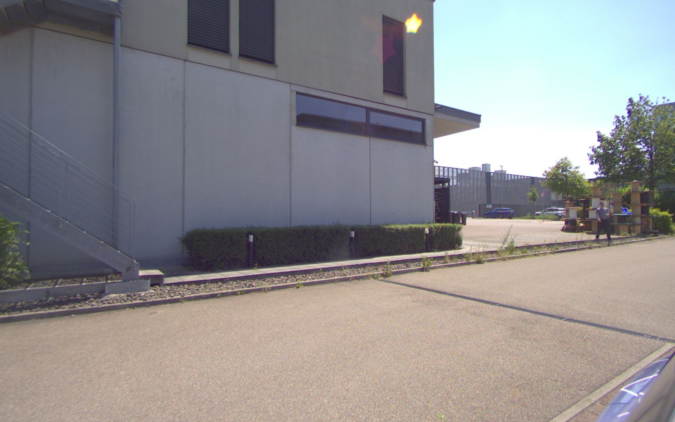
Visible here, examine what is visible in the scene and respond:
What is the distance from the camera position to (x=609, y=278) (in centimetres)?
773

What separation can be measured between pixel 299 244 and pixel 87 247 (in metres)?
4.52

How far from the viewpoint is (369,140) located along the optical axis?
39.7 ft

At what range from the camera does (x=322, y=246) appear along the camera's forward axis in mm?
9654

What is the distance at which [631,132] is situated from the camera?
105 feet

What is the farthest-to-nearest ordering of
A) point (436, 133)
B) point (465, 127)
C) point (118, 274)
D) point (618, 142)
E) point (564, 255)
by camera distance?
point (618, 142) > point (436, 133) > point (465, 127) > point (564, 255) > point (118, 274)

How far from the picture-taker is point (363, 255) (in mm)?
10458

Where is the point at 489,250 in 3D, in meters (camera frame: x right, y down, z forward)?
(4.77, 1.18, 11.65)

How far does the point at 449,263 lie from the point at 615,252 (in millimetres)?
7083

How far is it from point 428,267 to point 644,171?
29651 mm

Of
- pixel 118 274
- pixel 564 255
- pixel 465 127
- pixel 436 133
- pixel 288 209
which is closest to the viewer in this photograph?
pixel 118 274

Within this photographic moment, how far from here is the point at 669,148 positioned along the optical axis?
1236 inches

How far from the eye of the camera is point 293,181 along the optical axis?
10558mm

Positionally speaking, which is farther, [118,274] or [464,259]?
[464,259]

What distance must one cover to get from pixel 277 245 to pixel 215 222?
1.76 metres

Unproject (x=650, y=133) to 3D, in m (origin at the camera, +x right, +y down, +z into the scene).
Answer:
(24.50, -5.84, 29.06)

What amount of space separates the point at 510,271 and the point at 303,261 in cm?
498

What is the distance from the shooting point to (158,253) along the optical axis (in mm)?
8592

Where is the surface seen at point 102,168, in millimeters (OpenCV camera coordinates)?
(-5089, -898, 7987)

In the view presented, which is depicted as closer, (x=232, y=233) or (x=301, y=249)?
(x=232, y=233)

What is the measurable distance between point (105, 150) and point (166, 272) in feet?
9.66

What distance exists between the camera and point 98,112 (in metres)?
7.95
